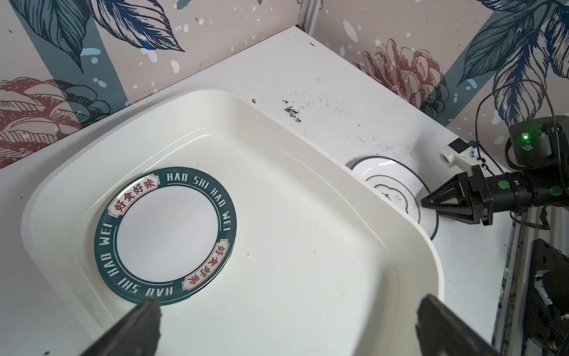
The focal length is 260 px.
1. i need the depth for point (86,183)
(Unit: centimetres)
35.1 cm.
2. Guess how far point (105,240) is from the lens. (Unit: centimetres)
35.6 cm.
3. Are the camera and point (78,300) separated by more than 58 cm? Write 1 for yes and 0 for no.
0
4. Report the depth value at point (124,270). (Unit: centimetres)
34.7 cm.
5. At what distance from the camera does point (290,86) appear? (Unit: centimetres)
61.8 cm.
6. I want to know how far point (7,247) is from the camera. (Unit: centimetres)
34.9 cm.
